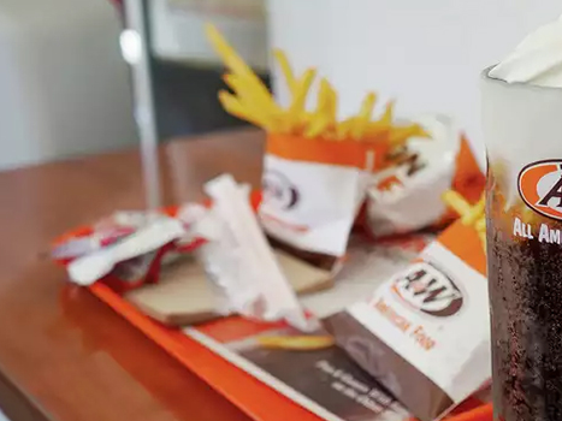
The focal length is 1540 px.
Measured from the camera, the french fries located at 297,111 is 32 inches away.
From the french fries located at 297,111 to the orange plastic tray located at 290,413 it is 8 inches.
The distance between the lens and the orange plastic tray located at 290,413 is 27 inches.
